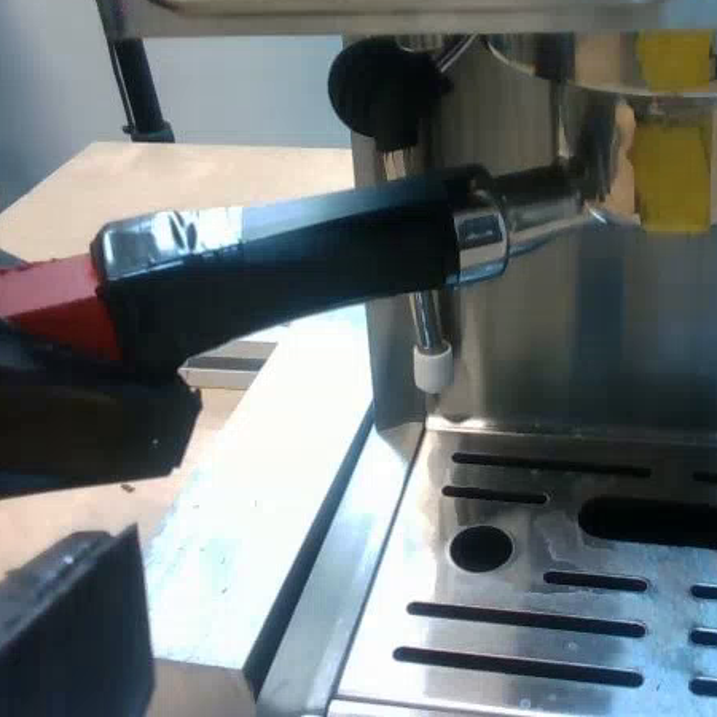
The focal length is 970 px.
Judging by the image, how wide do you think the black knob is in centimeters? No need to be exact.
3 cm
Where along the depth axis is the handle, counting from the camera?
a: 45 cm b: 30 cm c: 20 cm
c
